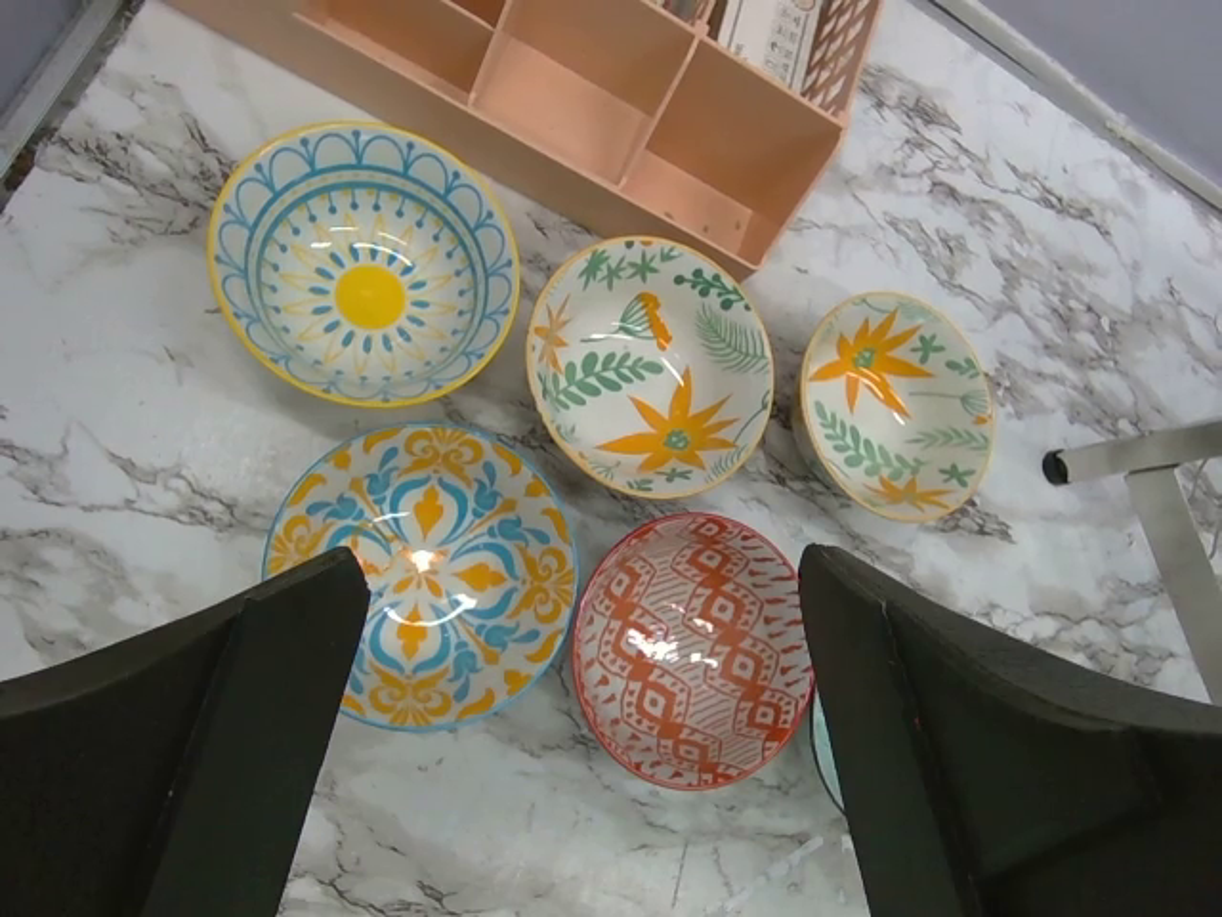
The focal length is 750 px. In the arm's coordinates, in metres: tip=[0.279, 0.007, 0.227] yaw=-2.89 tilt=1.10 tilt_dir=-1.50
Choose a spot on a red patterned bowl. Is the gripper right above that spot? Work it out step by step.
Red patterned bowl: at (694, 677)
Spot straight below the gripper: (450, 592)
Gap right in the picture ≈ 0.119 m
Gap up in the picture ≈ -0.041 m
Picture right, in the arm's axes = (cos(yaw), sin(yaw)) = (cos(-2.89), sin(-2.89)) = (-0.969, -0.249)
Picture up, in the arm's axes = (-sin(yaw), cos(yaw)) = (0.249, -0.969)
Move = gap right × picture right + gap up × picture up = 0.119 × (-0.969, -0.249) + (-0.041) × (0.249, -0.969) = (-0.126, 0.010) m
Target = tip + move = (0.279, 0.007) + (-0.126, 0.010) = (0.153, 0.017) m
Distance to move = √((-0.126)² + 0.010²) = 0.126 m
Lined up (within 0.02 m)? 0.126 ≥ 0.02, so no
